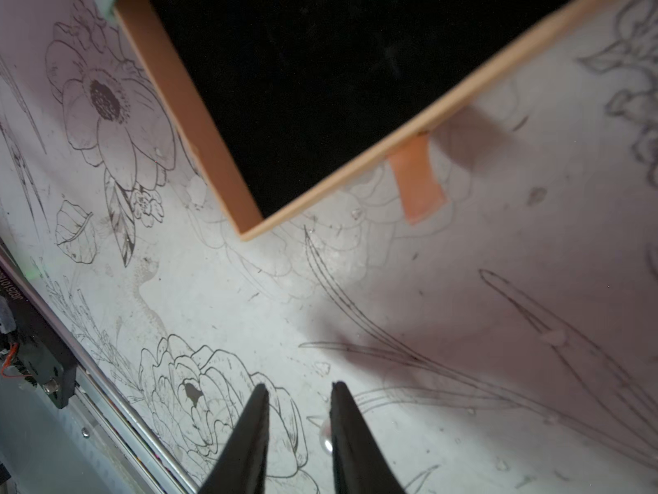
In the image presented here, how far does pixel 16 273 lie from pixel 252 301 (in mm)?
268

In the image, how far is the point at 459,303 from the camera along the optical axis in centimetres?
9.0

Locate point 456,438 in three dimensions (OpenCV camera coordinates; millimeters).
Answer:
(43, 62, 103)

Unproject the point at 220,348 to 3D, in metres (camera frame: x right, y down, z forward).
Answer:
(-0.057, 0.048, 0.138)

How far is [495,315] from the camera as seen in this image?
0.087 meters

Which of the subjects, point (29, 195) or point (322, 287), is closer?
point (322, 287)

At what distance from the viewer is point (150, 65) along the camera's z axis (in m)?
0.066

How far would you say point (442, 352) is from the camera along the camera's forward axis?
0.315 feet

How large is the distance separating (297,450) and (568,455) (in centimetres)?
10.3

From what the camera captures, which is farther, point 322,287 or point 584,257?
point 322,287

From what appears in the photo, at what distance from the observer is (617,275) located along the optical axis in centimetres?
7.5

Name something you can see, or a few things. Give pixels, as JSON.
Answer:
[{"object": "small pale bead", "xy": [325, 437]}]

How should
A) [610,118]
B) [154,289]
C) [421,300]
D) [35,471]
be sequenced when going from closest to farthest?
[610,118], [421,300], [154,289], [35,471]

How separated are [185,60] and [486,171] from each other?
0.088m

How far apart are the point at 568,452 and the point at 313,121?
11.5cm

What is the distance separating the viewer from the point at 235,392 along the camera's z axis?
0.143 m

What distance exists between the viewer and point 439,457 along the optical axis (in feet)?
0.353

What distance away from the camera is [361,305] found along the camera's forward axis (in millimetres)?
102
